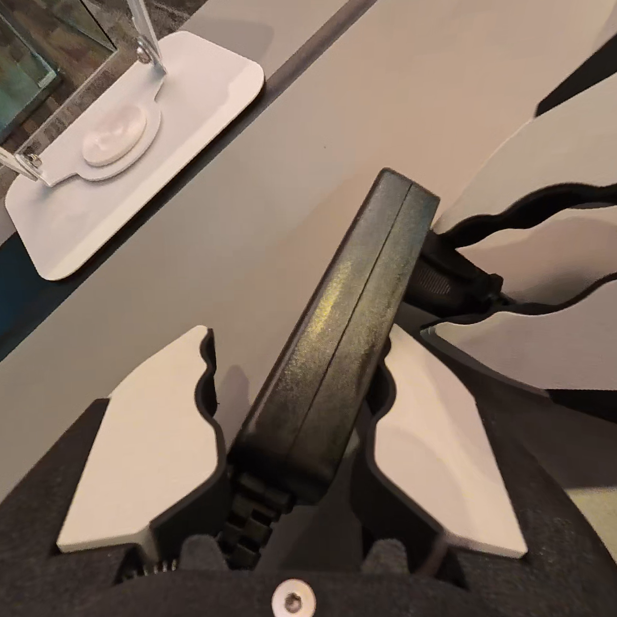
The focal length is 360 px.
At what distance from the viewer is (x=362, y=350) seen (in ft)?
0.330

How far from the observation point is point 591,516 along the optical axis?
11.5 cm

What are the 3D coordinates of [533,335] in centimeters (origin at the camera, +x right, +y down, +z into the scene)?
(6.3, 0.8, 10.3)

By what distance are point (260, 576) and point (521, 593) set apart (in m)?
0.039

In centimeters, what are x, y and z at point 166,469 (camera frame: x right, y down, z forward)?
(-2.9, 3.3, 6.8)

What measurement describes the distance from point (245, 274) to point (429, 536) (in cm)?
17.2

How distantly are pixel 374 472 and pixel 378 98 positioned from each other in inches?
9.21

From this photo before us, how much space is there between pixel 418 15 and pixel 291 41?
9.2 centimetres

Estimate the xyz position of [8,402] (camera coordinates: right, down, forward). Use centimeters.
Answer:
(-19.8, 6.3, 22.5)

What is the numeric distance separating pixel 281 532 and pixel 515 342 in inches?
4.53

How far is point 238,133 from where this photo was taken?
0.887ft

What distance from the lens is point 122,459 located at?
0.227ft

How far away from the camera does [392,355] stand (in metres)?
0.108

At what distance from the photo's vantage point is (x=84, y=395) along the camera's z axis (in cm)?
20.8

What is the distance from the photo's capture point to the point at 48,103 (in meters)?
2.263

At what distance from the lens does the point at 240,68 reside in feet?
0.976

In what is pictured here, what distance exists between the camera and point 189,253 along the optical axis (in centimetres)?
23.3

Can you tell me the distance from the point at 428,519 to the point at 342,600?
23 millimetres
